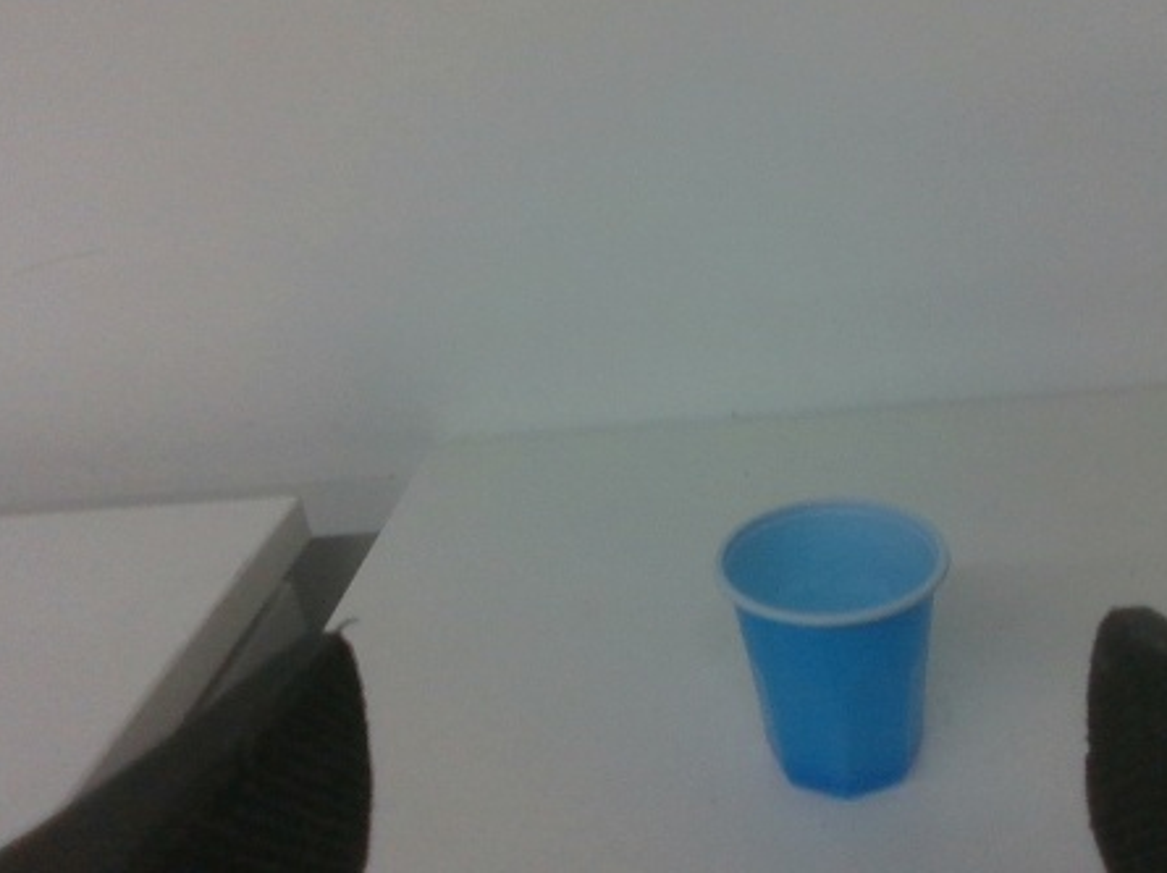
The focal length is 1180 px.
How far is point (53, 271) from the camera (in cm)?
63.6
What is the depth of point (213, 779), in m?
0.087
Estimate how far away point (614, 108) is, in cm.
58.3
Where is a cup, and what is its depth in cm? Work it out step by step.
Pixel: (835, 646)
Edges: (817, 503), (895, 783)
Span in the image = sqrt((895 - 817)**2 + (783 - 503)**2) = 291 px
True span ~ 9.1 cm
Depth = focal length * true span / span in the image = 1180 * 9.1 / 291 = 36.9 cm
